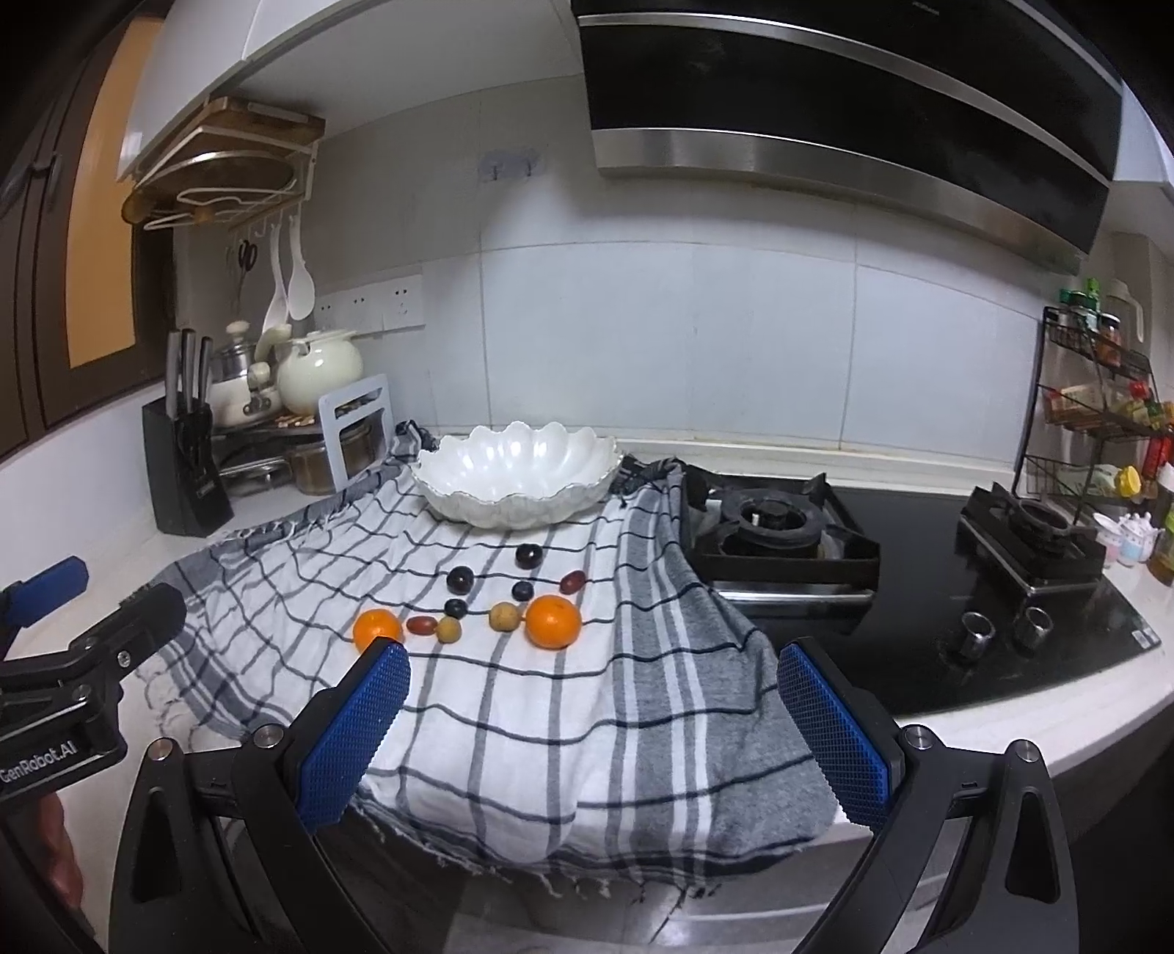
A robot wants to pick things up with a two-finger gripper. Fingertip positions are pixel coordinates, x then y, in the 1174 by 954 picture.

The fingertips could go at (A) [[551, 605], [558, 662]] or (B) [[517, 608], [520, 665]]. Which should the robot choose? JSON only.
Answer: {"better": "A", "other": "slips"}

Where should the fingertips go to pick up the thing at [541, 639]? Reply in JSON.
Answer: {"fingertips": [[511, 637], [597, 627]]}

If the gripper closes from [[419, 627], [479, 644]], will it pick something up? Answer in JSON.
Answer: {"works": false, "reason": "blocked"}

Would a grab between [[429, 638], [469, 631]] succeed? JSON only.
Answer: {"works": true}

